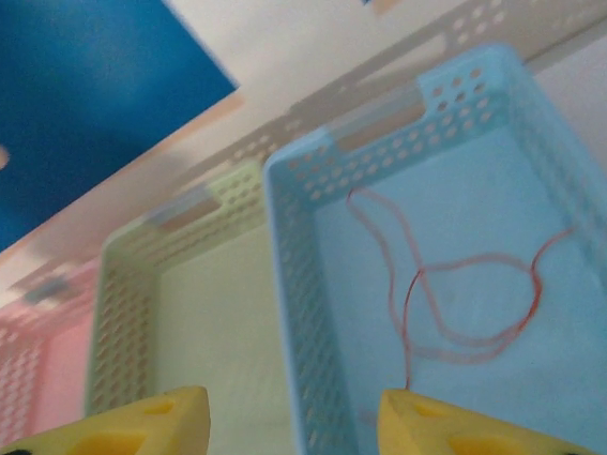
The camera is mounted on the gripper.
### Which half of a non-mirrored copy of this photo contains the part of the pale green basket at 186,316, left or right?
Left

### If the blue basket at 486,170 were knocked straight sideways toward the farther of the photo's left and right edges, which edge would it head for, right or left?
Left

